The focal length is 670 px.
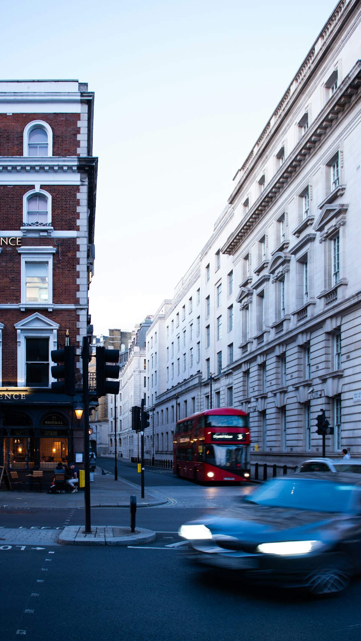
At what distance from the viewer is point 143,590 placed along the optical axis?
8073 mm

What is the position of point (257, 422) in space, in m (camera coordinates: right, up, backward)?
(4.94, -6.53, -42.53)

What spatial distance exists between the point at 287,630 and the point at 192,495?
1896 centimetres

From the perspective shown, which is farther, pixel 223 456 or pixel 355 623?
pixel 223 456

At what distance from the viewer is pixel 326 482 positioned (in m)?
8.82

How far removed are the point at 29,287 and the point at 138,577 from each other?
2027 centimetres

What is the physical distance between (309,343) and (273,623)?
27537 millimetres

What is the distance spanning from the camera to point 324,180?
104 feet

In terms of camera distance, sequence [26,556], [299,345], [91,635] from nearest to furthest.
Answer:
1. [91,635]
2. [26,556]
3. [299,345]

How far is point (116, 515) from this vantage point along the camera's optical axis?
1767 cm

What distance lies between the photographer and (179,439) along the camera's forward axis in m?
38.7

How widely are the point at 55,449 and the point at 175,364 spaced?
5223 cm

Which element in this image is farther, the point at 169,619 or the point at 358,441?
the point at 358,441

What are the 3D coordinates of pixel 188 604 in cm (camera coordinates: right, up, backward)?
(8, -311, -730)

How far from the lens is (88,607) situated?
7.19m

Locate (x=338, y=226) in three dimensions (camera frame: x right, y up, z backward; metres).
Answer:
(6.82, 4.07, -28.91)

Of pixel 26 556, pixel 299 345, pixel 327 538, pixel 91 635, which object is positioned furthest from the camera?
pixel 299 345

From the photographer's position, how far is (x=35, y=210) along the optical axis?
28376 millimetres

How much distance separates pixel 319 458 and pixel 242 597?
8.82 meters

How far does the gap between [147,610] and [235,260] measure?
145ft

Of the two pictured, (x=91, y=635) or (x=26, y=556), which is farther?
(x=26, y=556)

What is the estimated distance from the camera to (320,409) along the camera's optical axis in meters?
31.1

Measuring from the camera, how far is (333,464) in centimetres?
1221
